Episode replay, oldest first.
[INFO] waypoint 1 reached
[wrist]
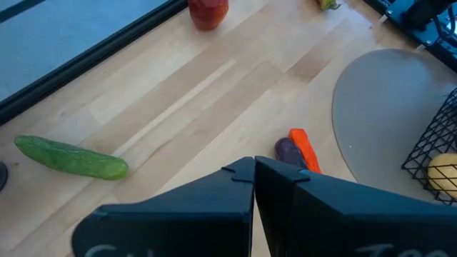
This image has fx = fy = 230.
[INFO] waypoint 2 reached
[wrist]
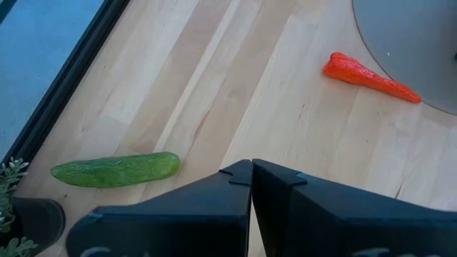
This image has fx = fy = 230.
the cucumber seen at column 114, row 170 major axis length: 16.0 centimeters
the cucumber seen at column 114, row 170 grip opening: 3.9 centimeters
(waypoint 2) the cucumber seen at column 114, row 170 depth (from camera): 28.4 centimeters
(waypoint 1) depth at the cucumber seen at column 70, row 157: 31.8 centimeters
